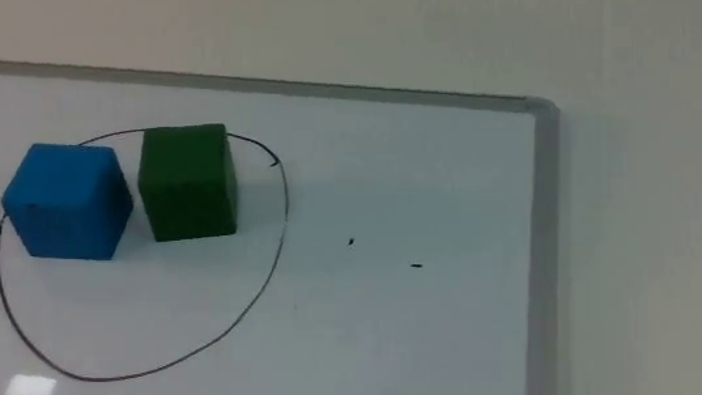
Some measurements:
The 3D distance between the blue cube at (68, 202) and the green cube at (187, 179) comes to 0.065 m.
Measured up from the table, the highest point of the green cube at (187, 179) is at 0.057 m.
